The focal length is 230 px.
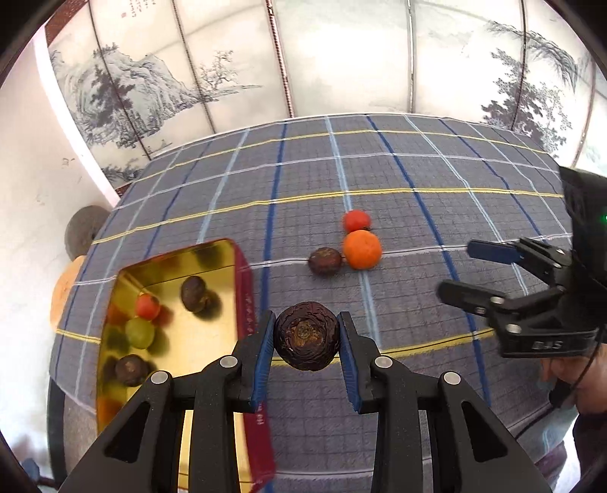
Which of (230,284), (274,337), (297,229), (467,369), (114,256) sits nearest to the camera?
(274,337)

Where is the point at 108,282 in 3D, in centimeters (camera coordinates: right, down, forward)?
(-34.0, 4.5, 29.8)

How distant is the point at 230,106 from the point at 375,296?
110.5cm

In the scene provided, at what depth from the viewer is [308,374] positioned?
191 mm

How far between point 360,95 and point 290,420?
40.45 inches

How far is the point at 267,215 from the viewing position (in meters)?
0.324

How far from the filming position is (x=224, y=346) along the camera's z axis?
217mm

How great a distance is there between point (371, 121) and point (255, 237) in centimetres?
43.3

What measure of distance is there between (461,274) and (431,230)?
0.237ft

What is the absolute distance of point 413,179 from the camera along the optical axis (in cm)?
33.2

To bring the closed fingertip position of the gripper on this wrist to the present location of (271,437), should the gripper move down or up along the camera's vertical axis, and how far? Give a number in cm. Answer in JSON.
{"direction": "down", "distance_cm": 12.3}

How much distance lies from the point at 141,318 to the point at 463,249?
39.9cm

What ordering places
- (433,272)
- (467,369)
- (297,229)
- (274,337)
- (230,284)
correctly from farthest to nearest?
1. (297,229)
2. (230,284)
3. (433,272)
4. (467,369)
5. (274,337)

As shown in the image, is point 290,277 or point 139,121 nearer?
point 290,277

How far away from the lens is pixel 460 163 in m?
0.352

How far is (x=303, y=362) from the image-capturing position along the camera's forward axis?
0.333 feet

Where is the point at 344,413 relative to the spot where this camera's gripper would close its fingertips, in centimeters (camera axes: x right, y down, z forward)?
(3.5, 9.9, 3.4)

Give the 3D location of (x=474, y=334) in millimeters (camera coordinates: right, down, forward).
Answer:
(173, 79, 181)

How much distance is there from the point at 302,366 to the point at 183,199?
40.5 centimetres

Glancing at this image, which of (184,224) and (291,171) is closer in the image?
(184,224)

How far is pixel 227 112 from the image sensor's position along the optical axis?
93.8cm

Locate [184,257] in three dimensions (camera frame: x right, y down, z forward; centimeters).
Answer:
(-14.0, 0.1, 24.8)

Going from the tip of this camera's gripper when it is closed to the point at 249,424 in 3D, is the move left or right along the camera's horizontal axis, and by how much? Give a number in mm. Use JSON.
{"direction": "left", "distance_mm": 39}

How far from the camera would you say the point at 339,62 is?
655 millimetres

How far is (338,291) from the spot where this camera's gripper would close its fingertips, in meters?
0.113

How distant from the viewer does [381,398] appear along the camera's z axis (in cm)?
6.3

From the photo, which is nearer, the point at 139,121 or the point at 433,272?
the point at 433,272
